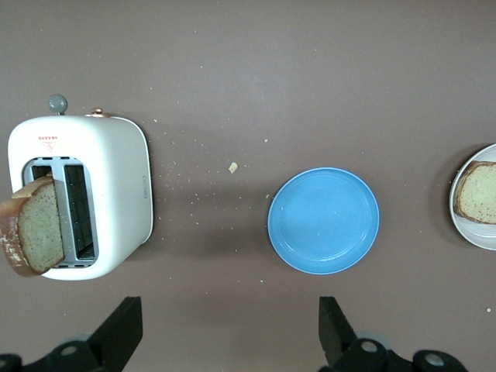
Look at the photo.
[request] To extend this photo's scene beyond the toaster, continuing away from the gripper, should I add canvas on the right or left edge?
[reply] left
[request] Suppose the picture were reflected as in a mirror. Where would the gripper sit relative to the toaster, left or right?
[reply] left
